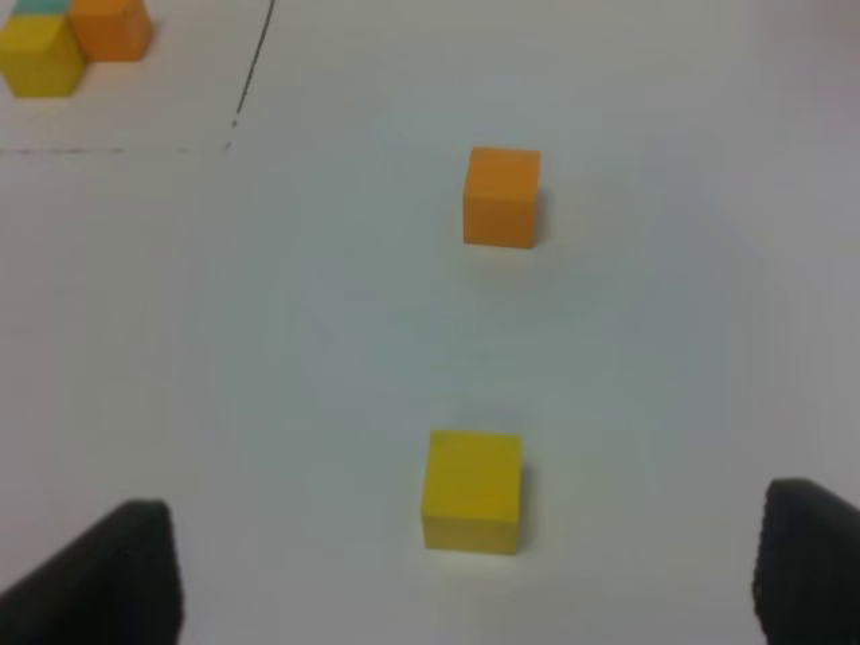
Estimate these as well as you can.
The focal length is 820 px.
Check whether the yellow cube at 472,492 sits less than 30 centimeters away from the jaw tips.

Yes.

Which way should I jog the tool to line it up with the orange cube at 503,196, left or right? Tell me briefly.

Right, no doubt.

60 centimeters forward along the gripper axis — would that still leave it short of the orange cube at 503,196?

No.

